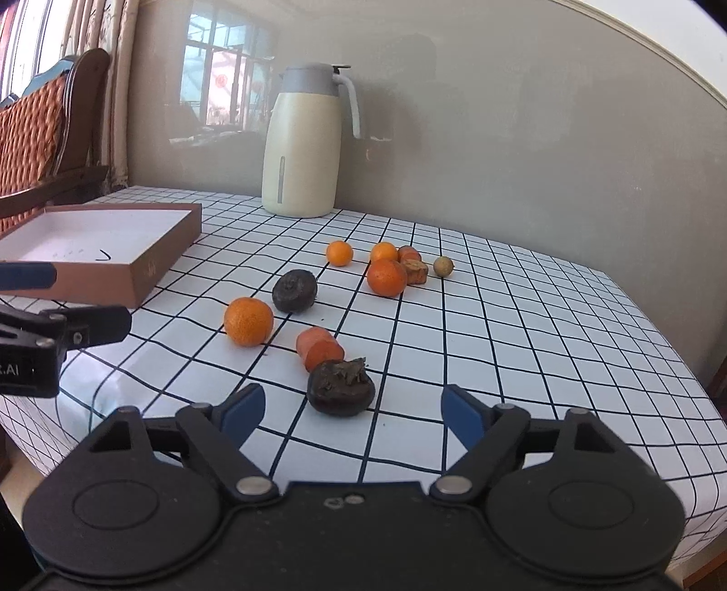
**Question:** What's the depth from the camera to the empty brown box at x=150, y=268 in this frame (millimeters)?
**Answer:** 298

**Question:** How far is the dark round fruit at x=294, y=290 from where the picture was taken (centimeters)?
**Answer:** 30.0

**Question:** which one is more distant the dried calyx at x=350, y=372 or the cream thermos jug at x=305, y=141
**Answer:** cream thermos jug

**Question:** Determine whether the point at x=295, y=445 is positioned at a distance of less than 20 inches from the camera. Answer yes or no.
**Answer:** Yes

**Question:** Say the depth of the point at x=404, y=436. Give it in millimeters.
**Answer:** 202

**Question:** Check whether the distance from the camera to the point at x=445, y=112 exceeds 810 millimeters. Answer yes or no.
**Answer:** No

